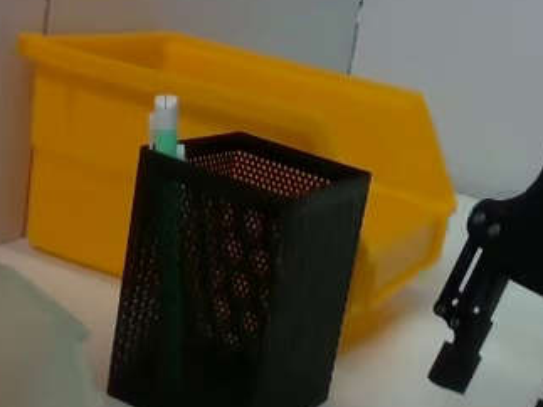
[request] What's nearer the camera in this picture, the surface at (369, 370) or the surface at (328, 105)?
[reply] surface at (369, 370)
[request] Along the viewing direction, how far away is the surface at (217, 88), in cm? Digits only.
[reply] 50.4
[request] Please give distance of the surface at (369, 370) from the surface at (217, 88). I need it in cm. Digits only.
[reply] 15.8
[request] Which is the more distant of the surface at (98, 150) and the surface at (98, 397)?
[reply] surface at (98, 150)
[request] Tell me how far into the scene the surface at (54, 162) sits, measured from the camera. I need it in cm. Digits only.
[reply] 57.1
